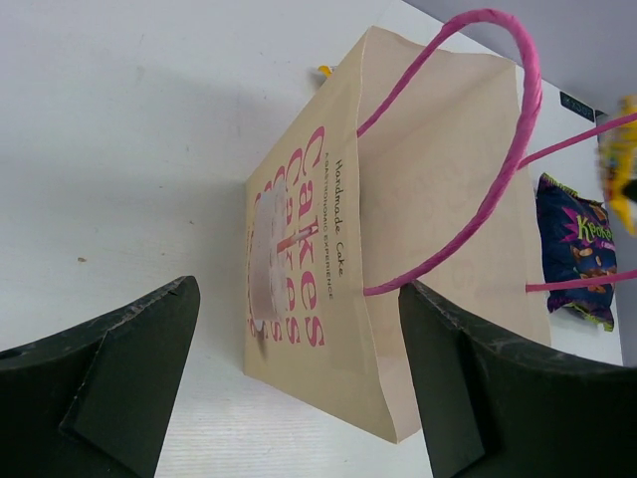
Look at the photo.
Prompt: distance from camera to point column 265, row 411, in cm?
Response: 40 centimetres

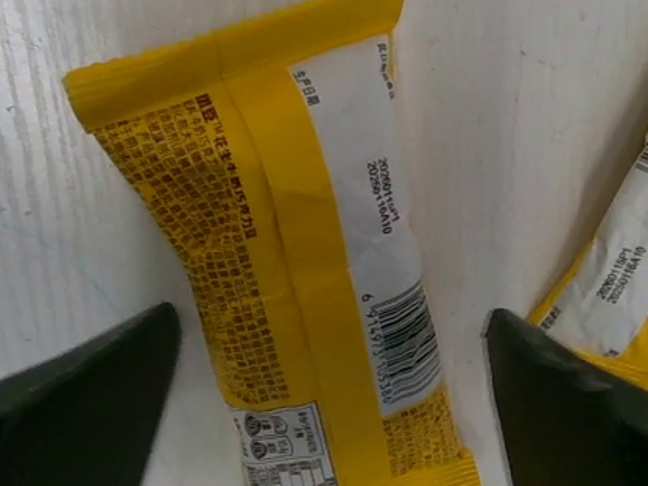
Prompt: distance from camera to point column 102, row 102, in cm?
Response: 11 centimetres

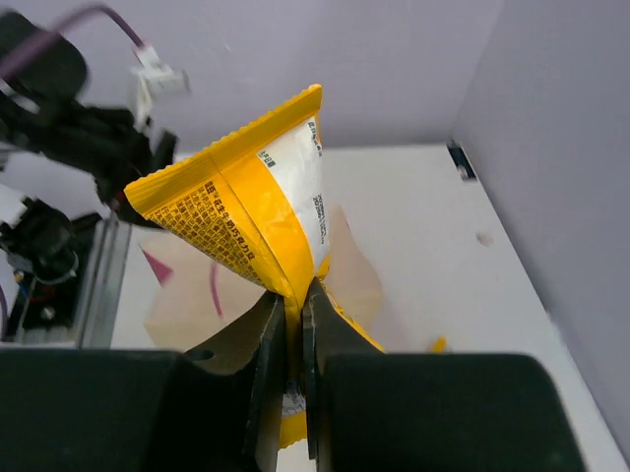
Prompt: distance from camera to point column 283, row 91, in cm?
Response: 77 centimetres

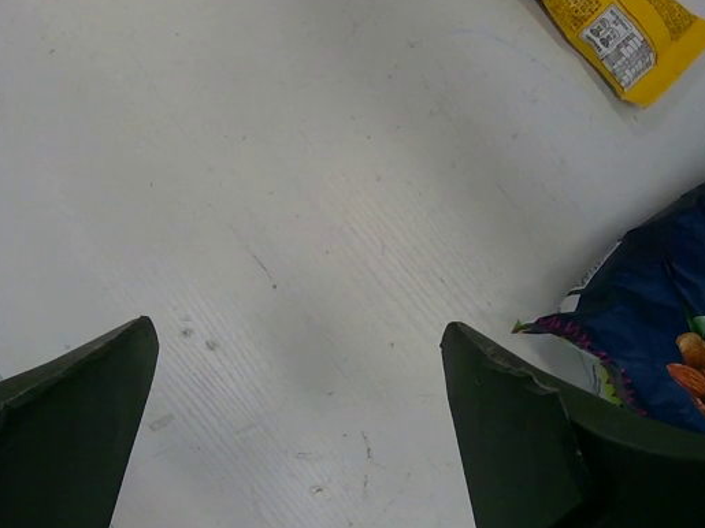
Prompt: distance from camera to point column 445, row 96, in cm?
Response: 31 centimetres

